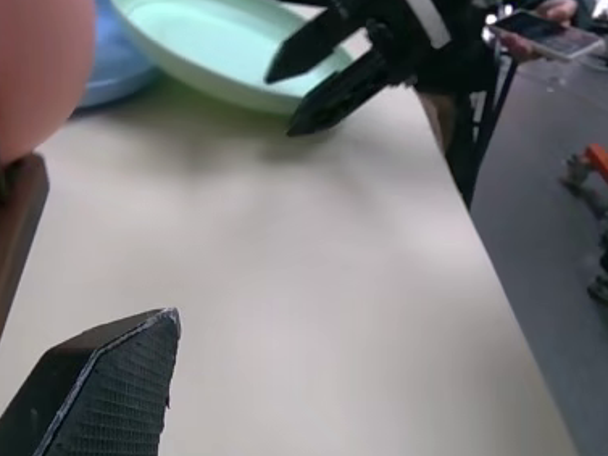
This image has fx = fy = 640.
Looking at the surface at (x=395, y=377) and the surface at (x=121, y=373), the camera sits closer to the surface at (x=121, y=373).
Straight-line distance, the surface at (x=33, y=182) to the surface at (x=65, y=348): 26.8 cm.
Comparing the surface at (x=465, y=269) and the surface at (x=65, y=348), the more distant object is the surface at (x=465, y=269).
The distance separating the surface at (x=395, y=377) and the surface at (x=465, y=269) is roughly 9.2 cm.
The vector from the surface at (x=18, y=128) to the surface at (x=74, y=350) has a length of 24.3 cm.
Judging by eye, the surface at (x=18, y=128) is 29.3 cm from the camera.
Between the surface at (x=33, y=182) and the surface at (x=74, y=350), the more distant from the lens is the surface at (x=33, y=182).
